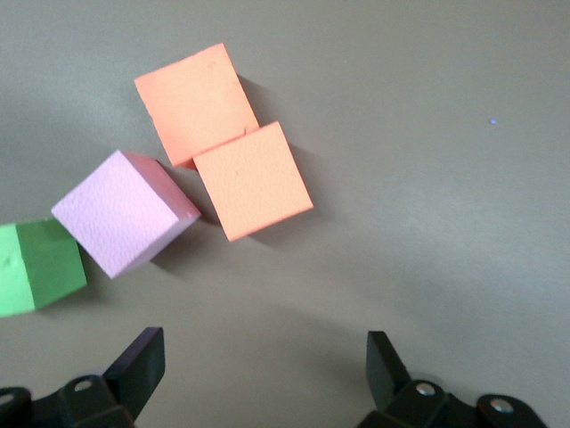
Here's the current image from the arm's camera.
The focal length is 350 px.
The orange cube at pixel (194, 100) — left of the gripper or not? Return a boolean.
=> True
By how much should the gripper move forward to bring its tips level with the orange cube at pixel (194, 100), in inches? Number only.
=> 2.6
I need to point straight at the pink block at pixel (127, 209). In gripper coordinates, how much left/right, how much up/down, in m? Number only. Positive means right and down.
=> [-0.092, -0.062]
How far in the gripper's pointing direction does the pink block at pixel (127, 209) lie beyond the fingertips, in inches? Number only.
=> 2.4
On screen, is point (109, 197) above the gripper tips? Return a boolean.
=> True
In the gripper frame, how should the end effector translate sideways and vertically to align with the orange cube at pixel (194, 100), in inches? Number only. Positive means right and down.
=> [-1.9, -5.2]
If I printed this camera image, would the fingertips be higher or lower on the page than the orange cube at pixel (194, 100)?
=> Lower
